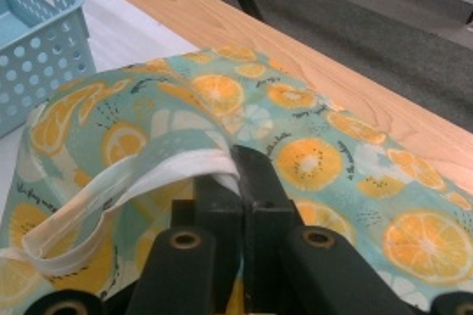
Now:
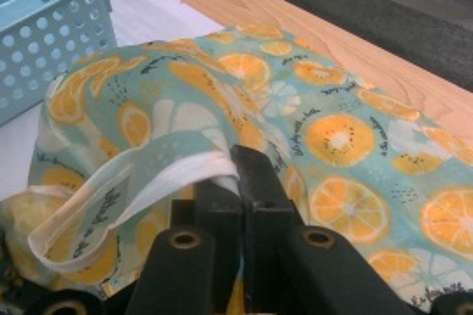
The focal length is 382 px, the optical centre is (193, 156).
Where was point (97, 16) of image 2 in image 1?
[75, 42]
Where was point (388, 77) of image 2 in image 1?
[357, 99]
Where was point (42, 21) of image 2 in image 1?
[20, 50]
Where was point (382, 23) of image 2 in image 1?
[361, 31]
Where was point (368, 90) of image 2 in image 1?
[338, 112]
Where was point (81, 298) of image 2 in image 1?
on the gripper
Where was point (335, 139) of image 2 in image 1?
[305, 163]
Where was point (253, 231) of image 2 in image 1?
on the gripper
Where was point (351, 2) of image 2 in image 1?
[331, 11]
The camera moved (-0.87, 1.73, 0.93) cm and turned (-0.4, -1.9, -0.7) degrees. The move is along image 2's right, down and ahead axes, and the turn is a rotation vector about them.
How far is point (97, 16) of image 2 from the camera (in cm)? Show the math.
Same point in image 1: (75, 42)
Lens distortion: small
Corrected for the turn = (75, 42) rotated by (0.4, 1.9, 0.7) degrees = (90, 39)
Disparity in y = 39 - 16 = 23 px
Pixels from centre = 39 - 156 = -117 px
Depth = (focal length × move down - pixels from centre × move ahead) / disparity = (382 × 1.73 - (-117) × 0.93) / 23 = (660.86 - (-108.81)) / 23 = 769.67 / 23 = 33.5 cm
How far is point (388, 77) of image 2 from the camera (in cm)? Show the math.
Same point in image 1: (357, 99)
Lens distortion: small
Corrected for the turn = (357, 99) rotated by (0.4, 1.9, 0.7) degrees = (373, 98)
Disparity in y = 98 - 77 = 21 px
Pixels from centre = 98 - 156 = -58 px
Depth = (focal length × move down - pixels from centre × move ahead) / disparity = (382 × 1.73 - (-58) × 0.93) / 21 = (660.86 - (-53.94)) / 21 = 714.8 / 21 = 34.0 cm
